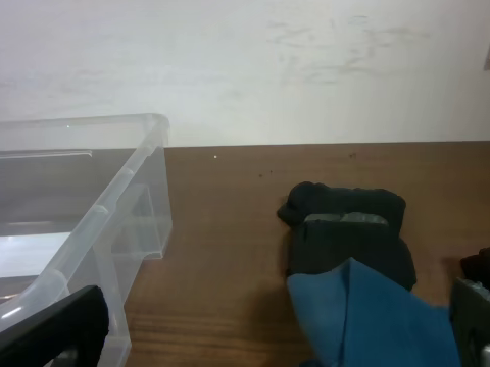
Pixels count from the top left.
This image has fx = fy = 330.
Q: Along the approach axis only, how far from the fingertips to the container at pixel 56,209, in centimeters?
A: around 30.7 centimeters
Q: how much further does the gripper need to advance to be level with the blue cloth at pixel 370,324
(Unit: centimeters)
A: around 7.5 centimeters
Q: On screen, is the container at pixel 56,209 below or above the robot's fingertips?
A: above
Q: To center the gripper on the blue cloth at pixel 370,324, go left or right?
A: right
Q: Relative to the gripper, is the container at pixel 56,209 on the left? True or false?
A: true
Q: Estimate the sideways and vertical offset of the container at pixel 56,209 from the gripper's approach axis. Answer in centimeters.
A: left by 27.6 centimeters, down by 14.2 centimeters
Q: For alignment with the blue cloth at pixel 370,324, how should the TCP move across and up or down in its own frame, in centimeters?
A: right by 6.4 centimeters, down by 9.1 centimeters
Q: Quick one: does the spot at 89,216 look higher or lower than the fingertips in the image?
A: higher
